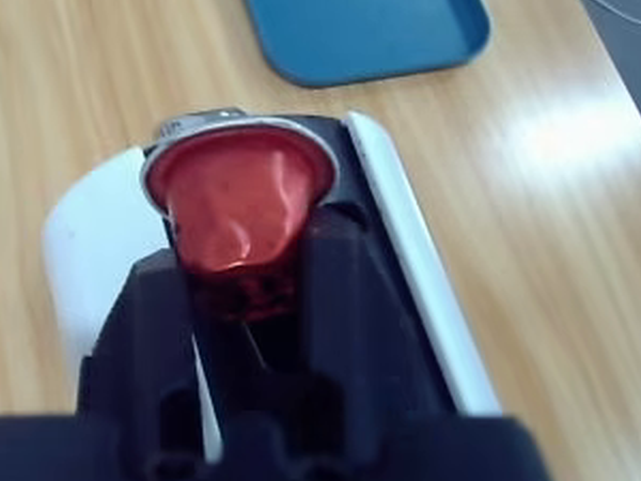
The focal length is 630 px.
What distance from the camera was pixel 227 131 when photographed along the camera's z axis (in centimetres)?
11.3

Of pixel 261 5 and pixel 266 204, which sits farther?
pixel 261 5

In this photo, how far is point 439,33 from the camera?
46.7cm

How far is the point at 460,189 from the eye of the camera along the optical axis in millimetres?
425

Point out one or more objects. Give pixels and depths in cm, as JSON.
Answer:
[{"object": "red capsule", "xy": [233, 221], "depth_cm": 10.6}]

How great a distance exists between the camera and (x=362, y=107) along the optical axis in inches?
16.85

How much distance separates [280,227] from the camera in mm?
106

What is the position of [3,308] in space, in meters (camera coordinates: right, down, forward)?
(-0.167, 0.036, 0.318)

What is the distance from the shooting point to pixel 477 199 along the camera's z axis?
425 millimetres

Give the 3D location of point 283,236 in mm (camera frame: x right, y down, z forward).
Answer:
(-6, -1, 105)

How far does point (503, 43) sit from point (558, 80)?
47mm

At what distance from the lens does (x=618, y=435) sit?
39.0 centimetres

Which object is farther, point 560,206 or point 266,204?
point 560,206

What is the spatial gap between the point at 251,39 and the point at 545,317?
0.258 metres

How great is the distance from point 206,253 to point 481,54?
413 mm

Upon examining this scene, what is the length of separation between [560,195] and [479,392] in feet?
1.078

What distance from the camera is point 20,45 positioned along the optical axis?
37.8 cm
